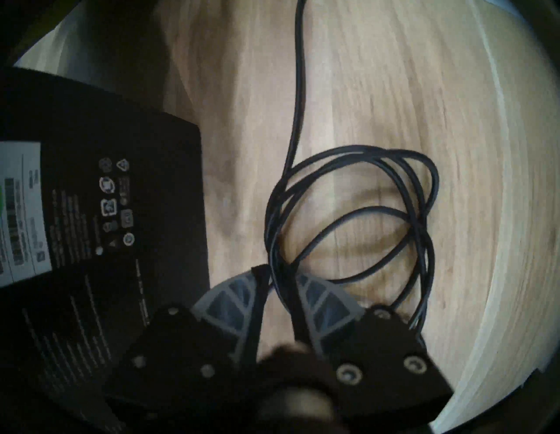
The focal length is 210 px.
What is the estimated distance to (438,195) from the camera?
0.320 ft

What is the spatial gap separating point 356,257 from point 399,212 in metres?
0.03

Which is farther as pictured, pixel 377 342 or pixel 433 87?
pixel 433 87

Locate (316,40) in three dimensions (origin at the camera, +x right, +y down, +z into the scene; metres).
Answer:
(0.021, -0.092, 0.103)

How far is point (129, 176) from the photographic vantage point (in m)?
0.08

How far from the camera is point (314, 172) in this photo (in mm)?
105

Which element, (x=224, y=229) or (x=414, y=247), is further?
(x=224, y=229)

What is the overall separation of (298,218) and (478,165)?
0.10m

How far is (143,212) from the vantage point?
9.0 centimetres

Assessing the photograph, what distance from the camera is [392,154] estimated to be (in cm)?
9.5

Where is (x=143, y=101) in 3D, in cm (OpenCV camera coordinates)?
(-9.5, -7.8, 13.7)

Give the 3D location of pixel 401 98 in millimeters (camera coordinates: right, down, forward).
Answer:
(62, -56, 97)

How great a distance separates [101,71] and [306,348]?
245mm

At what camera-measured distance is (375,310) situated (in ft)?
0.26

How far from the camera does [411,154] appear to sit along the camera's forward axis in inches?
3.68

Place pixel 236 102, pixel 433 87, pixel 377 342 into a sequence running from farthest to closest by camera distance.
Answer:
pixel 236 102 → pixel 433 87 → pixel 377 342

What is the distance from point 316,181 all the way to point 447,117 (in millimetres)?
74

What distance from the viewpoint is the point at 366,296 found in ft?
0.37

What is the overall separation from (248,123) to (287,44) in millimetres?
49

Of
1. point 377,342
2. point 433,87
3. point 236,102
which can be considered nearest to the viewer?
point 377,342

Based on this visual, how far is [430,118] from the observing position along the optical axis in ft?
0.31

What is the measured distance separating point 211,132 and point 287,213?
68 mm

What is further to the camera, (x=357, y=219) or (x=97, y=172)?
(x=357, y=219)
